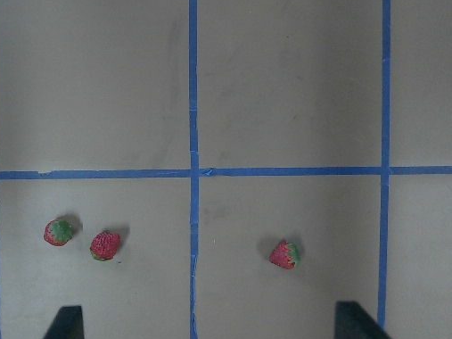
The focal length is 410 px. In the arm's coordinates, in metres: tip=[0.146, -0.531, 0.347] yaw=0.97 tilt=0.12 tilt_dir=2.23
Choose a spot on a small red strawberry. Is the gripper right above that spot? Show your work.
Small red strawberry: at (105, 243)
Spot straight below the gripper: (178, 215)
Error right in the picture ≈ -0.086 m
Error up in the picture ≈ -0.029 m
Picture right, in the arm's axes = (cos(yaw), sin(yaw)) = (cos(0.97), sin(0.97)) = (0.565, 0.825)
Picture up, in the arm's axes = (-sin(yaw), cos(yaw)) = (-0.825, 0.565)
Move = error right * picture right + error up * picture up = -0.086 * (0.565, 0.825) + (-0.029) * (-0.825, 0.565) = (-0.025, -0.087) m
New position = tip + move = (0.146, -0.531) + (-0.025, -0.087) = (0.121, -0.618) m
Distance to move = sqrt((-0.025)^2 + (-0.087)^2) = 0.091 m
Lined up (within 0.02 m)? 0.091 >= 0.02, so no
